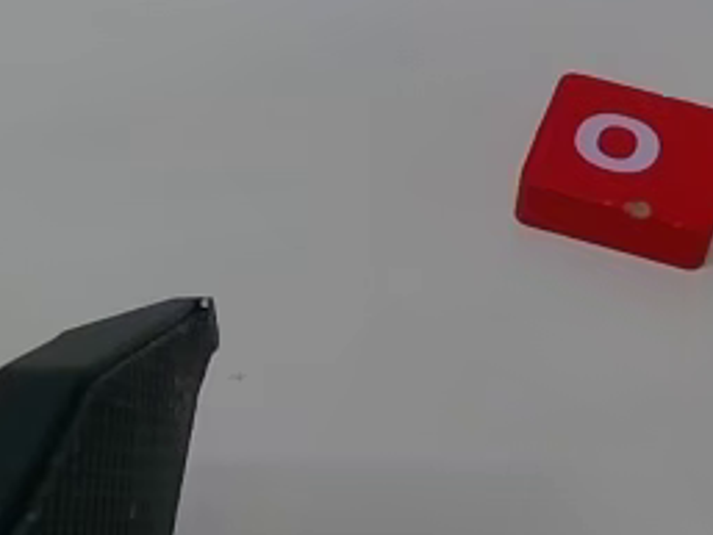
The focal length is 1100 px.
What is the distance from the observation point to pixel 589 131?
0.644 ft

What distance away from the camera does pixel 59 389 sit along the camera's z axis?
7.5cm

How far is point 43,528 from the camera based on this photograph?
68mm

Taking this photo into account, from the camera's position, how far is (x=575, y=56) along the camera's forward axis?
0.231m

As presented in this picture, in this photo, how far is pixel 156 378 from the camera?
0.089 meters

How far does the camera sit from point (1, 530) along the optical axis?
0.065 metres
